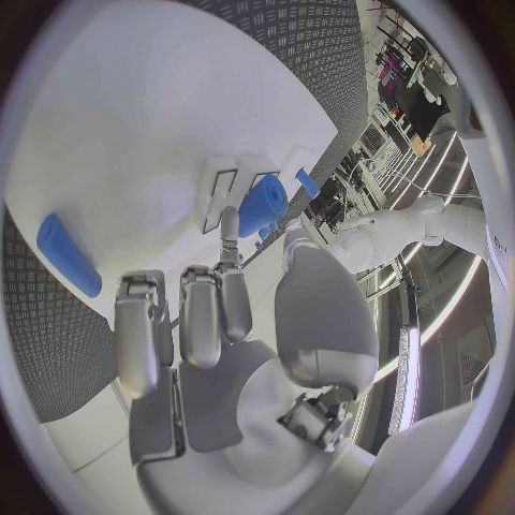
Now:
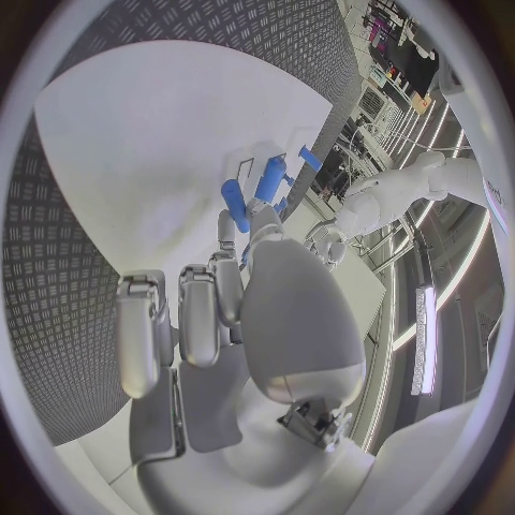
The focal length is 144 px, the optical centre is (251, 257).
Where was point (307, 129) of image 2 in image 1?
[308, 150]
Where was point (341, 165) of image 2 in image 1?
[336, 195]
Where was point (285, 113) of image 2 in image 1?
[286, 124]
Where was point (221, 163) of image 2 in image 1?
[195, 169]
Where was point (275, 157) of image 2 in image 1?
[265, 173]
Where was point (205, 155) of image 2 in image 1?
[172, 155]
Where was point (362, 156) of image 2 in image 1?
[358, 189]
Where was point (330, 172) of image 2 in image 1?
[325, 199]
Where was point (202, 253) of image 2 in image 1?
[171, 269]
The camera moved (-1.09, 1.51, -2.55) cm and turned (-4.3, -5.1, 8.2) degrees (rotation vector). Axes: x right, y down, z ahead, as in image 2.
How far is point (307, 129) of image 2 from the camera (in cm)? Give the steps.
In image 1: (308, 150)
Lens distortion: too large to triangulate
Depth by eye ≈ 19.4 cm
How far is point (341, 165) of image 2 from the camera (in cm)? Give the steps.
In image 1: (336, 195)
Lens distortion: too large to triangulate
Depth by eye ≈ 149.3 cm
